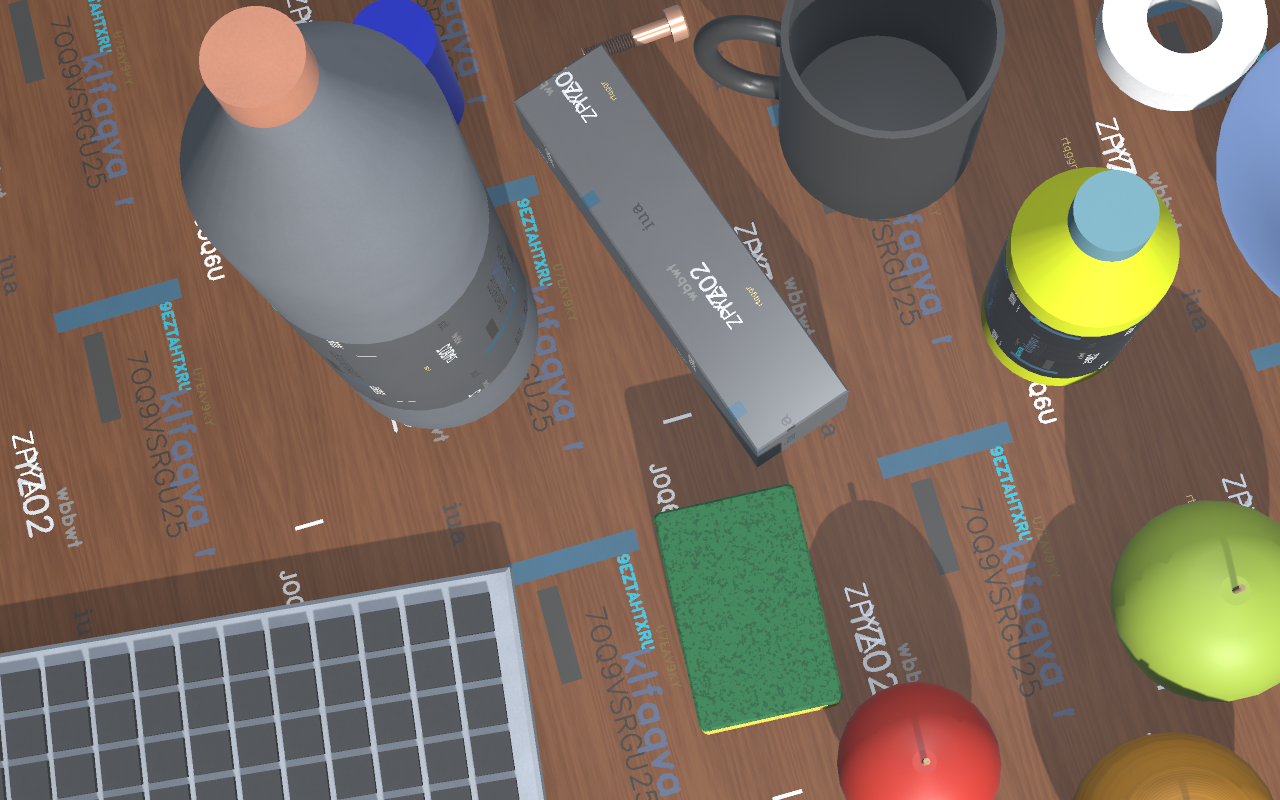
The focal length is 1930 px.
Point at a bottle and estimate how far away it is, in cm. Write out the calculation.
Pixel: (1078, 274)
Endpoints: (1012, 224), (1140, 325)
Size in the image = √((1140 - 1012)² + (325 - 224)²) = 163 px
True size ≈ 6.0 cm
Distance from the camera = focal length × true size / size in the image = 1930 × 6.0 / 163 = 71.0 cm
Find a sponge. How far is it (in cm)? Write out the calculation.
Pixel: (747, 609)
Endpoints: (723, 498), (772, 719)
Size in the image = √((772 - 723)² + (719 - 498)²) = 226 px
True size ≈ 9.0 cm
Distance from the camera = focal length × true size / size in the image = 1930 × 9.0 / 226 = 76.9 cm
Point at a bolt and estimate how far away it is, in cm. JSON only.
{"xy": [649, 32], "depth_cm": 84.6}
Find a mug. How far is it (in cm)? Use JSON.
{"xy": [871, 88], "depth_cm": 84.2}
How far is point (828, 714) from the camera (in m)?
0.791
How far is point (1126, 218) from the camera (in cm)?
67.7
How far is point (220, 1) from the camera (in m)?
0.874
